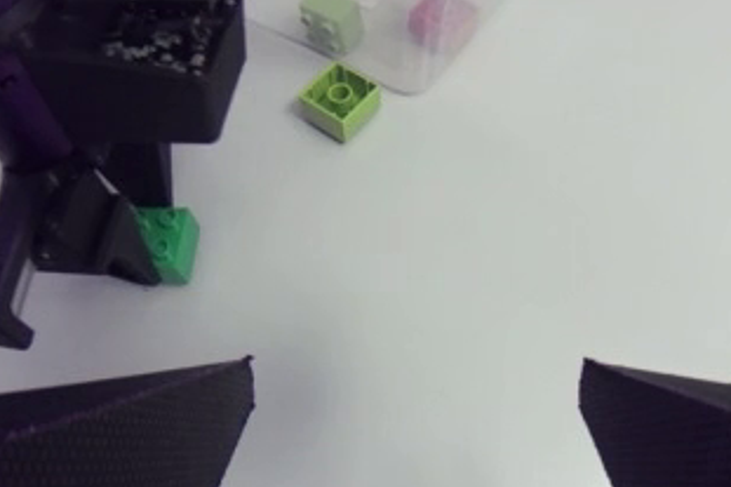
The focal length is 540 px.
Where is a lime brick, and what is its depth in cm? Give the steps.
Position in the image: (339, 99)
Opposite edges: (314, 127), (363, 78)
Size in pixels = √((363 - 314)² + (127 - 78)²) = 69 px
Actual size ≈ 3.9 cm
Depth = focal length · actual size / size in pixels = 540 · 3.9 / 69 = 30.5 cm
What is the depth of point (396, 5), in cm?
23.9
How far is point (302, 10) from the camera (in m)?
0.278
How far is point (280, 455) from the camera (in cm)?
21.9
